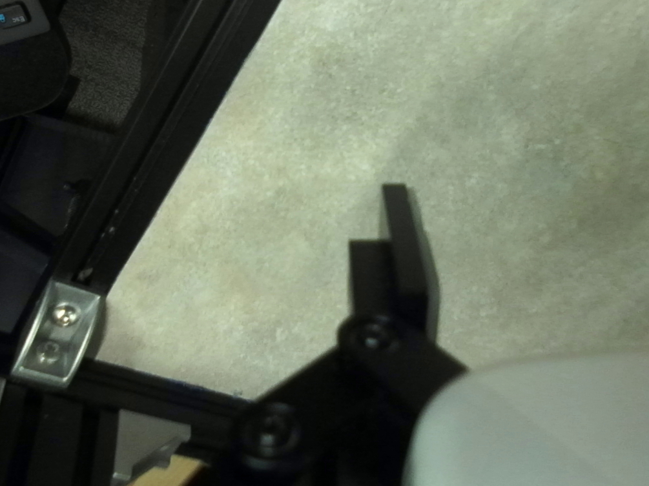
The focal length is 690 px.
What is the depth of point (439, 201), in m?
0.247
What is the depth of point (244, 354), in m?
0.270
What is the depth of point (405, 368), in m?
0.100
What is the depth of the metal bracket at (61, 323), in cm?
23.2
